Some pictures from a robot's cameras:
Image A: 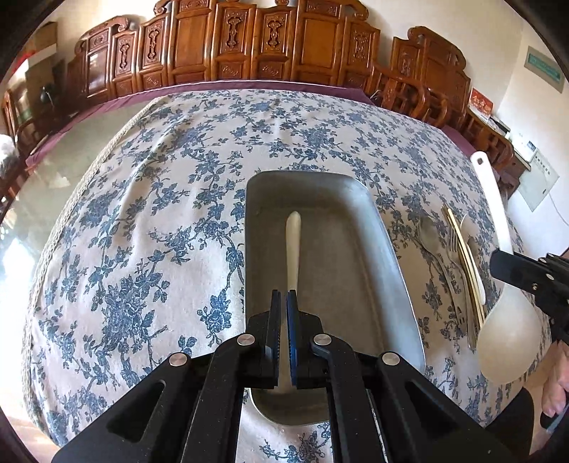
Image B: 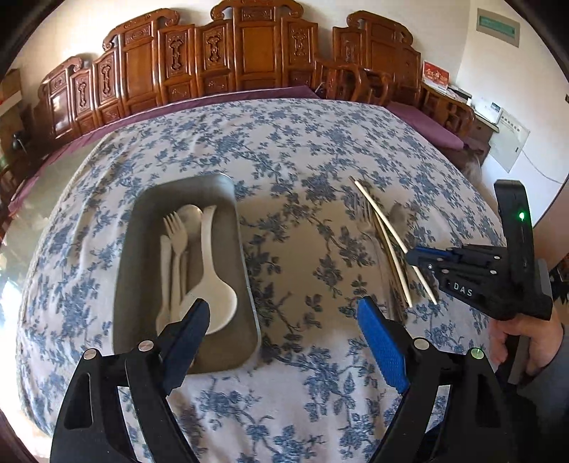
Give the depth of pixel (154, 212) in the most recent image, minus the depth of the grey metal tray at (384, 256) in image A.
56 mm
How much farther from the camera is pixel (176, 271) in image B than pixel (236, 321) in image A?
38 mm
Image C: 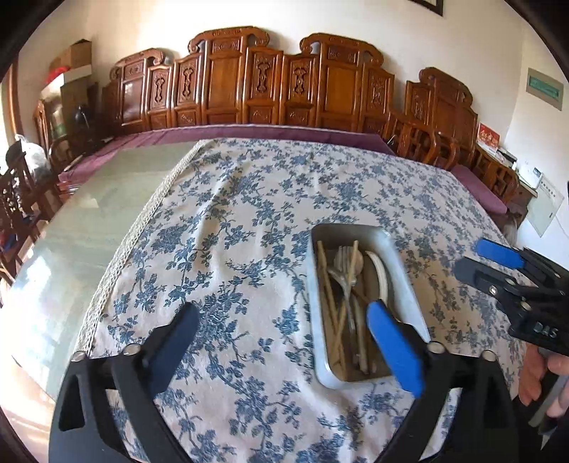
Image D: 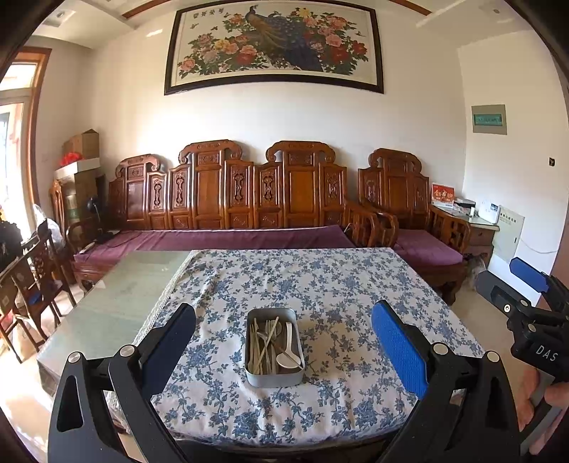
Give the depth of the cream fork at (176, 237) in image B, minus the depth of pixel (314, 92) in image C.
-834 mm
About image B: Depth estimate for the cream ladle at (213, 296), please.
186 mm
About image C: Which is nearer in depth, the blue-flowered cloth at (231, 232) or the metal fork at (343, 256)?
the metal fork
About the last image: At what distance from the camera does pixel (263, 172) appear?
1561 mm
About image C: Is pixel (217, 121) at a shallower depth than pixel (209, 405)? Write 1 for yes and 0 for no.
0
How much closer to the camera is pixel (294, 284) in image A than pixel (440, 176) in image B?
182 mm
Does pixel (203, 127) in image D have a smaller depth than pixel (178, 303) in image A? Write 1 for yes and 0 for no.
0
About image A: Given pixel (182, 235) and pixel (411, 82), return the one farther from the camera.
pixel (411, 82)
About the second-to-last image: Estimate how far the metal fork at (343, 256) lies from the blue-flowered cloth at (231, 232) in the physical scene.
182 mm
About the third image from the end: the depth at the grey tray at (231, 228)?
255 mm
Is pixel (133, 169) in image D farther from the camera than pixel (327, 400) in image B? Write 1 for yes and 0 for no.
1
